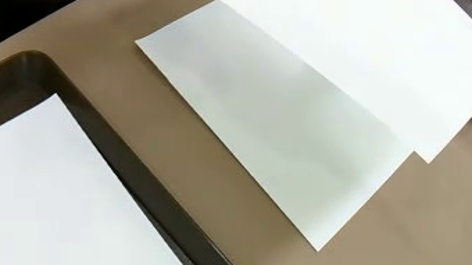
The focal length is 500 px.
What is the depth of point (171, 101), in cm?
51.3
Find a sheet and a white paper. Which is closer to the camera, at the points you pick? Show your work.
Sheet: pixel (313, 149), depth ≈ 53.7 cm
White paper: pixel (32, 260), depth ≈ 42.1 cm
Compare the depths: 42.1 < 53.7
Closer to the camera: white paper
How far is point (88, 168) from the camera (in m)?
0.460
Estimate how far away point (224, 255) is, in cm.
47.2
